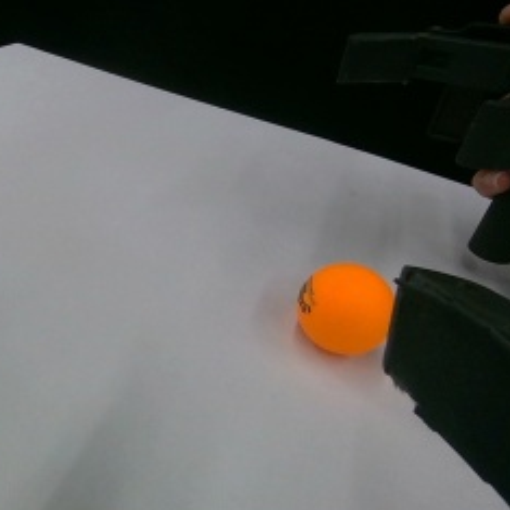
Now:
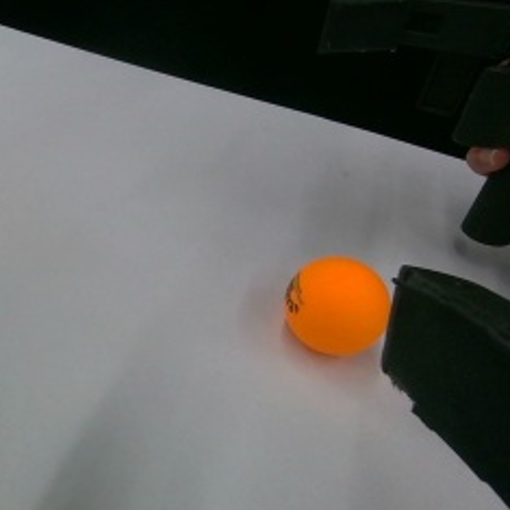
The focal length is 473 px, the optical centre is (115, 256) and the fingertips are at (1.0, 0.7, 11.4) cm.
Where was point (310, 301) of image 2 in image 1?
[321, 302]
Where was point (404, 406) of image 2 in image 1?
[406, 407]
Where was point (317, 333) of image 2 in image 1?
[328, 333]
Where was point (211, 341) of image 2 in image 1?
[227, 339]
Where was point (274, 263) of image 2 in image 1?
[287, 272]
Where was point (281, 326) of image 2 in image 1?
[293, 326]
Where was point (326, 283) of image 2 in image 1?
[337, 286]
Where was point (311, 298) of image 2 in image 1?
[323, 300]
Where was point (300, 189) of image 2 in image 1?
[311, 206]
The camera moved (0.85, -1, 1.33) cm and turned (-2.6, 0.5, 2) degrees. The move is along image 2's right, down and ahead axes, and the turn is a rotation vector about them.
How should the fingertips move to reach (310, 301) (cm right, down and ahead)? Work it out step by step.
Same point in image 1: (321, 302)
Lens distortion: small
Corrected for the turn = (321, 302) rotated by (2.6, -0.5, -2) degrees = (317, 273)
Shift in y = 273 - 301 = -28 px
Pixels from centre = 273 - 256 = 17 px
Depth = (focal length · move down - pixels from centre · move ahead) / shift = (473 · (-1) - 17 · 1.33) / (-28) = (-473 - 22.61) / (-28) = -495.61 / (-28) = 17.7 cm
Right of the camera = (x - centre x) · depth / focal length = (310 - 115) · 17.7 / 473 = 7.3 cm
Down from the camera = (y - centre y) · depth / focal length = (301 - 256) · 17.7 / 473 = 1.7 cm
From the fingertips = (right, down, depth) - fingertips = (7.3, 1.7, 17.7) - (1.0, 0.7, 11.4) = (6.3, 1.0, 6.3) cm
Between the fingers? no
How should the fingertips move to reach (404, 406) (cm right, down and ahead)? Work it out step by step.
Same point in image 1: (406, 407)
Lens distortion: small
Corrected for the turn = (406, 407) rotated by (2.6, -0.5, -2) degrees = (401, 373)
Shift in y = 373 - 406 = -33 px
Pixels from centre = 373 - 256 = 117 px
Depth = (focal length · move down - pixels from centre · move ahead) / shift = (473 · (-1) - 117 · 1.33) / (-33) = (-473 - 155.61) / (-33) = -628.61 / (-33) = 19.0 cm
Right of the camera = (x - centre x) · depth / focal length = (404 - 115) · 19.0 / 473 = 11.6 cm
Down from the camera = (y - centre y) · depth / focal length = (406 - 256) · 19.0 / 473 = 6.0 cm
From the fingertips = (right, down, depth) - fingertips = (11.6, 6.0, 19.0) - (1.0, 0.7, 11.4) = (10.6, 5.3, 7.6) cm
Between the fingers? no
